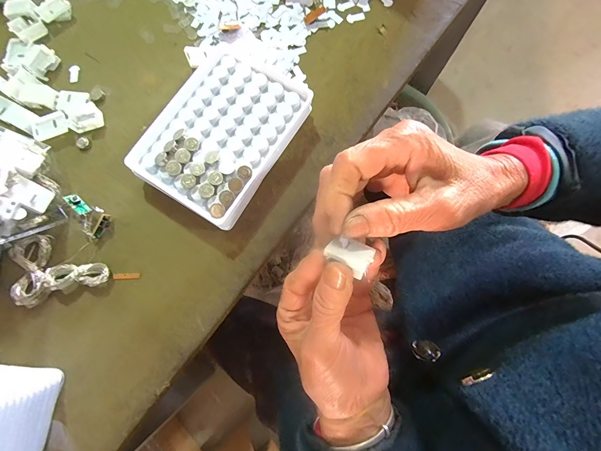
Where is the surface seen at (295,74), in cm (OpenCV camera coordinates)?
(-0.5, -13.8, 28.1)

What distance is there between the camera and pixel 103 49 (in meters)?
0.295

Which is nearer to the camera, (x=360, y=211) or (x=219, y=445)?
(x=360, y=211)

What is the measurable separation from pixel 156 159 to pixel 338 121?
154mm

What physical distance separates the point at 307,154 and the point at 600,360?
0.228 m

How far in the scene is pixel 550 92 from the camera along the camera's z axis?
1099 millimetres

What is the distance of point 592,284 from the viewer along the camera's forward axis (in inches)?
12.30

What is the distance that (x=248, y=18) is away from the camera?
0.966 feet

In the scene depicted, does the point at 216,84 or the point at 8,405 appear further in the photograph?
the point at 216,84

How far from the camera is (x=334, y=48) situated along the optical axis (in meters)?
0.287

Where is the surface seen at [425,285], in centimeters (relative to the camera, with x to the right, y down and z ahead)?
(15.0, 7.2, 36.7)

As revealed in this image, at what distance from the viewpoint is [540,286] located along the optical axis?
0.317m

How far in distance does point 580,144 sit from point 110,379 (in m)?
0.373

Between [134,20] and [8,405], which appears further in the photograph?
[134,20]

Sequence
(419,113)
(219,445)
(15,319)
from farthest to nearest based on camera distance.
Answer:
(219,445)
(419,113)
(15,319)

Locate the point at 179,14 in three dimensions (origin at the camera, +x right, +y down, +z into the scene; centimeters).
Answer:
(-11.8, -20.6, 29.9)

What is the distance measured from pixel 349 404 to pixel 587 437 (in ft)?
0.384

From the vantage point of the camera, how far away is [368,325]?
0.231 meters

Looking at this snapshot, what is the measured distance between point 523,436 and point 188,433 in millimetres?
961

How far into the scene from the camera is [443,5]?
0.978 ft

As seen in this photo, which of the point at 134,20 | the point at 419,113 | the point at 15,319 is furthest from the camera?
the point at 419,113

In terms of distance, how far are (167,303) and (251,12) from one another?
11.00 inches

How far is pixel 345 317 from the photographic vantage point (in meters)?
0.232
